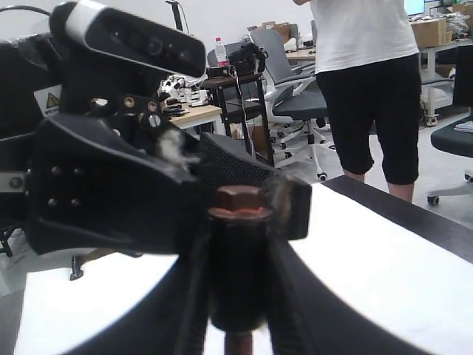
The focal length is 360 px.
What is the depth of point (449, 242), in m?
0.540
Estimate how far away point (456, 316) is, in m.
0.414
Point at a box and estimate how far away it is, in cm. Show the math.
Position in the image: (431, 31)
Opposite edges: (428, 20), (431, 47)
Size in pixels = sqrt((431 - 428)^2 + (47 - 20)^2) = 27 px
Physical size ≈ 20.2 cm
Depth = focal length * physical size / size in pixels = 360 * 20.2 / 27 = 269.3 cm
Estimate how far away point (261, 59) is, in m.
2.011
